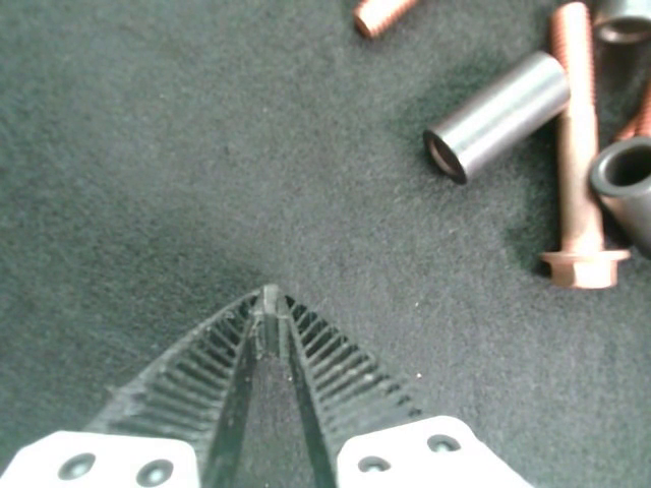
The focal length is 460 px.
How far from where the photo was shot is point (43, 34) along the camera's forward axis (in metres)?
0.141

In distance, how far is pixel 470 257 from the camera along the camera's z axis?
14.6 centimetres

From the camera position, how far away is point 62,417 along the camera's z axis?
0.472 feet

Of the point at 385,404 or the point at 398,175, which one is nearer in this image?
the point at 385,404

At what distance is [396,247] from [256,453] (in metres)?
0.080

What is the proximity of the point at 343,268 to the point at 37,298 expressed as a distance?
0.096 m

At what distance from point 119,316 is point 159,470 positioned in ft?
0.267

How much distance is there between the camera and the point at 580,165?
0.138m

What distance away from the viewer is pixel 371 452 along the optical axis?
7.7 centimetres

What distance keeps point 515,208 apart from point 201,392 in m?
0.109

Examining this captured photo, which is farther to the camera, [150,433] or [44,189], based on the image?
[44,189]

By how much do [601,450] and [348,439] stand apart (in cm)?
11.3

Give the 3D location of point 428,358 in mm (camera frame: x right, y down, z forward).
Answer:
(33, 37, 147)

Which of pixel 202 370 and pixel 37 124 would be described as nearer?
pixel 202 370

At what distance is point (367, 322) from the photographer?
0.478ft

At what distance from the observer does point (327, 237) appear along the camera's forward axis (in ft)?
0.475

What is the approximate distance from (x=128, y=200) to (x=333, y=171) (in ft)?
0.211

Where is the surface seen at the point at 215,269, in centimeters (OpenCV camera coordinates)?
(-3.5, 0.8, 14.4)

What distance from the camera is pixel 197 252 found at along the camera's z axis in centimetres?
14.4

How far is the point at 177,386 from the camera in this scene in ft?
0.300

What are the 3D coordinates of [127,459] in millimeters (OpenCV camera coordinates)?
(-31, 34, 73)
